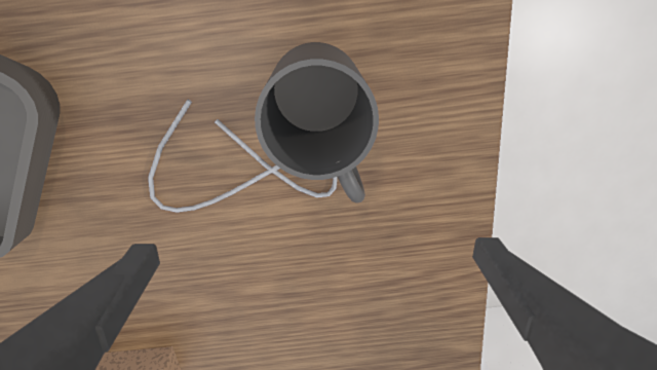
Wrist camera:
(1) Determine how far the end effector tips are from the mug at (x=318, y=116). Tell me briefly.
Solution: Approximately 18.0 centimetres.
(2) Which way and how far, horizontally and vertically, to line the fingers up with point (x=99, y=13)? Answer in a sentence.
Solution: It needs 14.2 centimetres left and 6.5 centimetres up.
(3) Which way, and how far, should the hand shift sideways to be centered on point (x=221, y=310)? Answer in a sentence.
Solution: I'd say 9.2 centimetres left.
(4) Relative to the gripper's current aim, how far over and up or down is point (x=18, y=318)? Tell me briefly.
Solution: About 27.9 centimetres left and 19.4 centimetres down.
